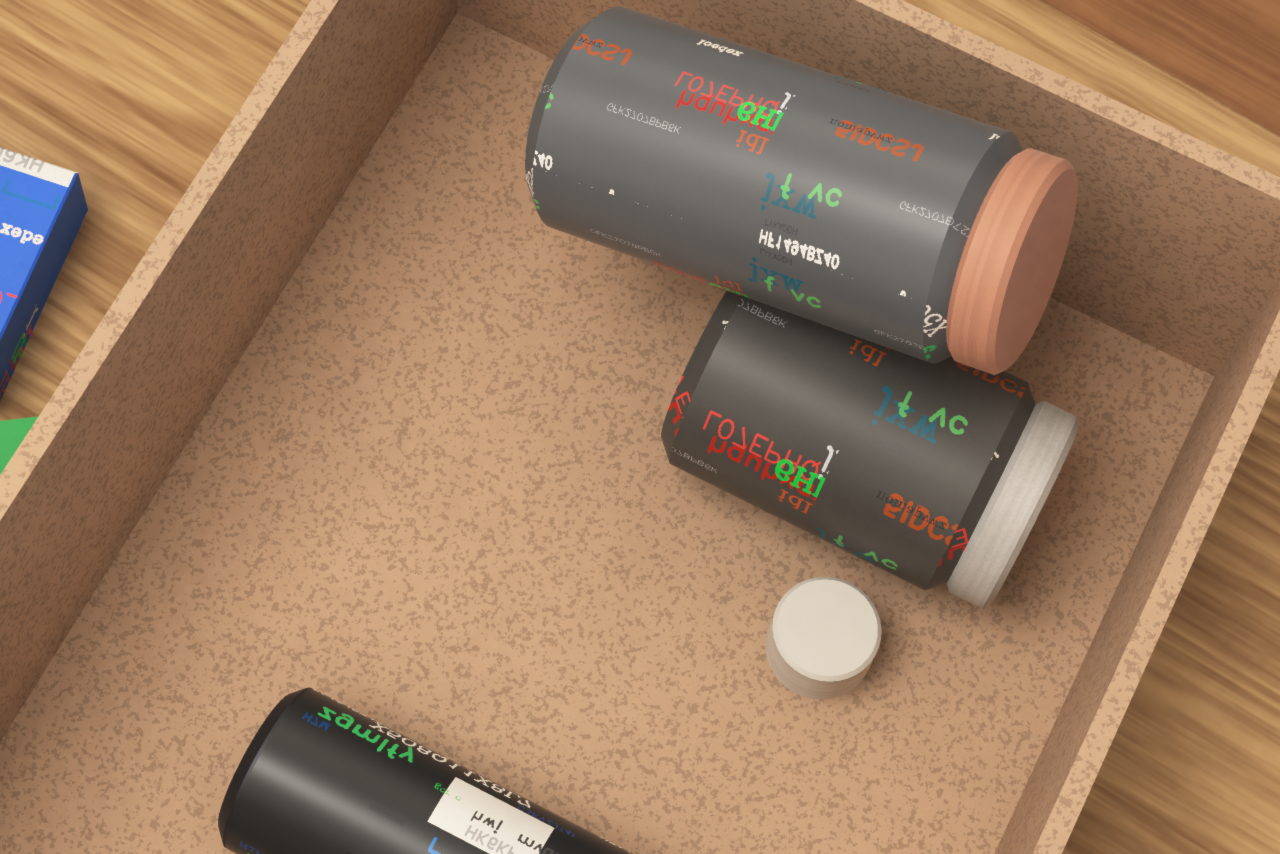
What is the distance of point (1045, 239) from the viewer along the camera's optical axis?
2.508ft

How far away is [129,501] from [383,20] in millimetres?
171

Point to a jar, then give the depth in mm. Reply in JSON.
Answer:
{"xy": [800, 189], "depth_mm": 756}

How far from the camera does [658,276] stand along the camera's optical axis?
891 mm

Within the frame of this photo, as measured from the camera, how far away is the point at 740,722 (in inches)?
32.87

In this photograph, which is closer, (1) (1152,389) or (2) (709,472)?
(2) (709,472)

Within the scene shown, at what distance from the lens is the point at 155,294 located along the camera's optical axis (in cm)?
75.5

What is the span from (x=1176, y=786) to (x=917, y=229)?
0.702 ft

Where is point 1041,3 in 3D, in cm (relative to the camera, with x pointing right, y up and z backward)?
(14.2, 15.0, -94.5)

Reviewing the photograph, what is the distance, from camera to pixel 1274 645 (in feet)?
2.821

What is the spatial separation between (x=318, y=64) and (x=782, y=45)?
0.148 metres

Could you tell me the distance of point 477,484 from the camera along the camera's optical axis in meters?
0.859

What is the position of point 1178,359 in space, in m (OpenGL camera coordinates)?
(0.180, 0.023, -0.893)

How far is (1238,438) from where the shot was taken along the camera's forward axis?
0.755 meters

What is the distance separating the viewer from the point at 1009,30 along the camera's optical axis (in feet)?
3.083

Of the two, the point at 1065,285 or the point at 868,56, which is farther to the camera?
the point at 1065,285

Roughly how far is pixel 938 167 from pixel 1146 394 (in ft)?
0.572
